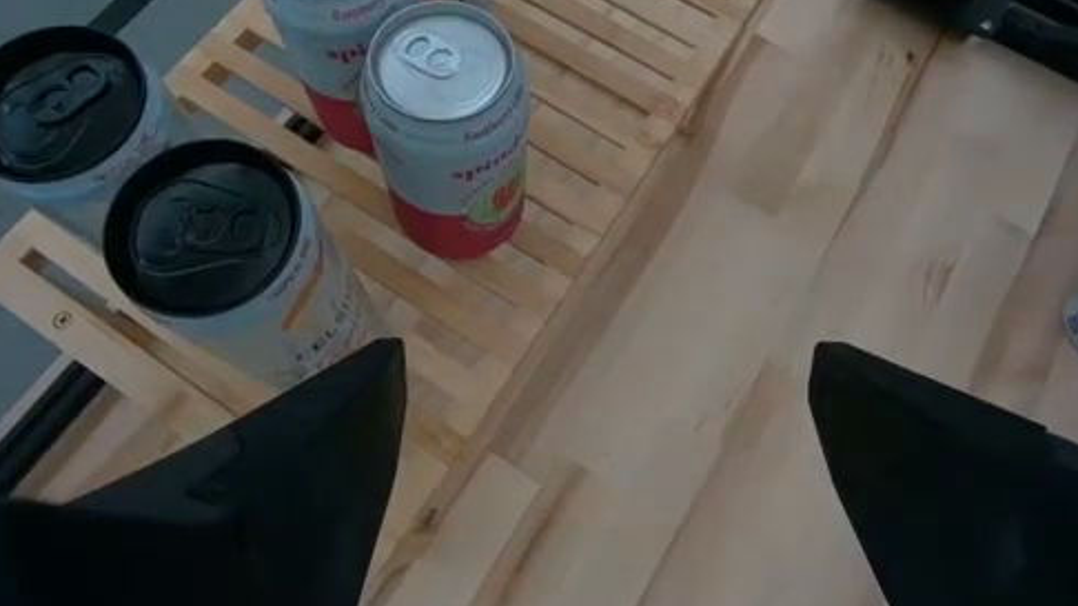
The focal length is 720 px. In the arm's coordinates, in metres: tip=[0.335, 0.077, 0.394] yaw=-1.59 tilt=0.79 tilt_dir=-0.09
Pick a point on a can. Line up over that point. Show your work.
Can: pixel (442, 83)
Going straight down, the gripper lands at: (532, 540)
Error right in the image: about -0.044 m
Error up in the image: about 0.138 m
Image right, in the arm's axes = (cos(yaw), sin(yaw)) = (cos(-1.59), sin(-1.59)) = (-0.019, -1.000)
Image up, in the arm's axes = (-sin(yaw), cos(yaw)) = (1.000, -0.019)
Move = error right * image right + error up * image up = -0.044 * (-0.019, -1.000) + 0.138 * (1.000, -0.019) = (0.139, 0.041) m
New position = tip + move = (0.335, 0.077) + (0.139, 0.041) = (0.474, 0.118) m
Length of the move = sqrt(0.139^2 + 0.041^2) = 0.145 m
Lined up to begin with (within 0.02 m)? 0.145 >= 0.02, so no
